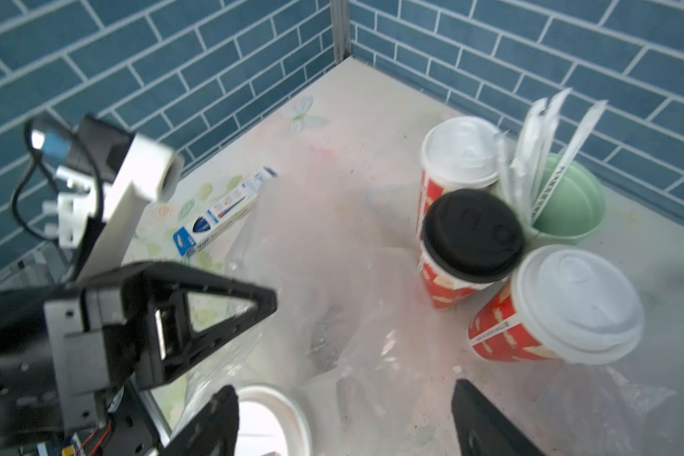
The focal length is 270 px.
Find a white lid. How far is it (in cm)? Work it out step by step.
Location: (578, 301)
Endpoints: (549, 348), (608, 261)
Apparent size = √((608 − 549)² + (348 − 261)²) = 105 px
True size ≈ 8.6 cm
Depth = focal length × true size / apparent size = 270 × 8.6 / 105 = 22.1 cm
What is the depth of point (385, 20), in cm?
60.4
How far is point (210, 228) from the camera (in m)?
0.462
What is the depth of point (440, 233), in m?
0.243
